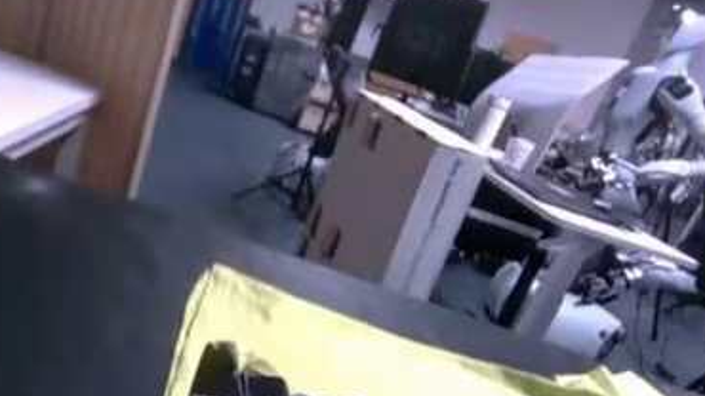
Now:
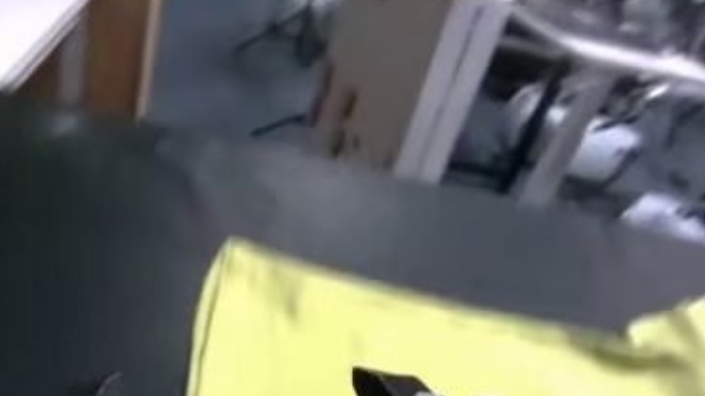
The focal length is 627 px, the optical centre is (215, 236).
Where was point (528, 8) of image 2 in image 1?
[506, 174]
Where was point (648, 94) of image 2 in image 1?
[626, 275]
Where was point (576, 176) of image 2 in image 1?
[555, 344]
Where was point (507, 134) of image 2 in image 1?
[492, 305]
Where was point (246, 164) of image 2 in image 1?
[208, 246]
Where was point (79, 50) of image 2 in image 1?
[77, 150]
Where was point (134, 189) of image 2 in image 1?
[89, 247]
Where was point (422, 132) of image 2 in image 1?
[399, 273]
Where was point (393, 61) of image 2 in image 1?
[376, 206]
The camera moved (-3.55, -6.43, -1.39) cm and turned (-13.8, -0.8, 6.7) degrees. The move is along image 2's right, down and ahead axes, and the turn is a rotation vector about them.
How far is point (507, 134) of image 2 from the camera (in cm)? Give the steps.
Match in image 1: (492, 305)
Lens distortion: small
With the camera's turn undone = (492, 305) rotated by (13.8, 0.8, -6.7) degrees = (502, 120)
Shift in y = 120 - 134 = -14 px
Pixels from centre = 120 - 236 = -116 px
Depth = (focal length · move down - pixels from centre · move ahead) / shift = (627 · (-6.43) - (-116) · (-1.39)) / (-14) = (-4031.61 - 161.24) / (-14) = -4192.85 / (-14) = 299.5 cm
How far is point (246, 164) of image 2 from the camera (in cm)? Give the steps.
Match in image 1: (208, 246)
Lens distortion: small
With the camera's turn undone = (208, 246) rotated by (13.8, 0.8, -6.7) degrees = (209, 93)
Shift in y = 93 - 164 = -71 px
Pixels from centre = 93 - 236 = -143 px
Depth = (focal length · move down - pixels from centre · move ahead) / shift = (627 · (-6.43) - (-143) · (-1.39)) / (-71) = (-4031.61 - 198.77) / (-71) = -4230.38 / (-71) = 59.6 cm
